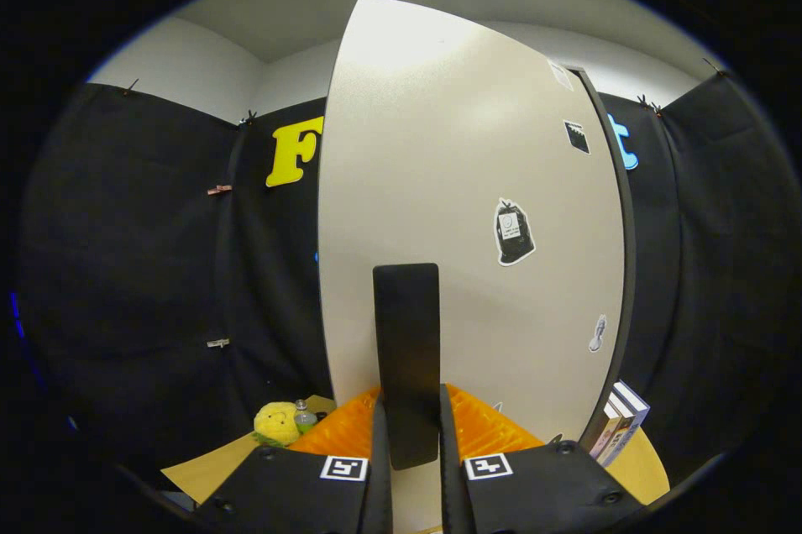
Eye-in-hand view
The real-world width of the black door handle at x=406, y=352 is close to 2.7 cm.
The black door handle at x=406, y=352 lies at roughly 11.4 cm from the camera.
